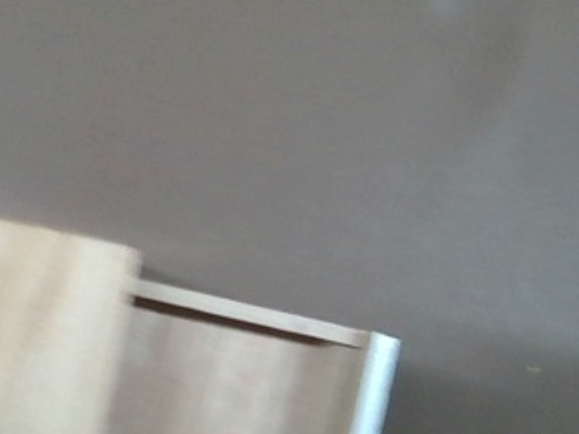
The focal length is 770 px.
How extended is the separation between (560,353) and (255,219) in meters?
0.26

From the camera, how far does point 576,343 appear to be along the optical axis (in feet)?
2.07

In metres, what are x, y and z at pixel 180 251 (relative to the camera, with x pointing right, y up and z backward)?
(-0.082, -0.026, -0.573)

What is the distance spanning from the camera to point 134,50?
1.897ft

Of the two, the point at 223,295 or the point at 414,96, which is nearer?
the point at 223,295

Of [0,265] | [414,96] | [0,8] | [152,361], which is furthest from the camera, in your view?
[414,96]

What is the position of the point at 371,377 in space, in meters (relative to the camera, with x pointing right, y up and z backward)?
(0.040, -0.080, -0.390)

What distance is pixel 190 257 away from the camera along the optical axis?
575 millimetres

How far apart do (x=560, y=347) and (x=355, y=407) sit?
0.29 m

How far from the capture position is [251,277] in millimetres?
583

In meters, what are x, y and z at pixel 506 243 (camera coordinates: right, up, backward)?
(0.165, -0.022, -0.627)

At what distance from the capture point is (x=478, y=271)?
621 millimetres

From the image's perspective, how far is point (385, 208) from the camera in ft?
2.00

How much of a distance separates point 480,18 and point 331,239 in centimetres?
21.2

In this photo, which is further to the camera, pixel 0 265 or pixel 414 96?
pixel 414 96

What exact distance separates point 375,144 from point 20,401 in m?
0.36

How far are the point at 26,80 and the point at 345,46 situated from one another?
9.64 inches

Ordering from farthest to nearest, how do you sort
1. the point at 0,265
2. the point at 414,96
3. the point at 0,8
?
1. the point at 414,96
2. the point at 0,8
3. the point at 0,265

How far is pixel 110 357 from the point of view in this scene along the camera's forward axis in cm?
35.0

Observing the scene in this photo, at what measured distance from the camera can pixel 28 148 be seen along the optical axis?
55.5 cm

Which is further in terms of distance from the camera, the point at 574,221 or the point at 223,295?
the point at 574,221

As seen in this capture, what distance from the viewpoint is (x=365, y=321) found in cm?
59.9

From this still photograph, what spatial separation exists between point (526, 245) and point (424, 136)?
116mm
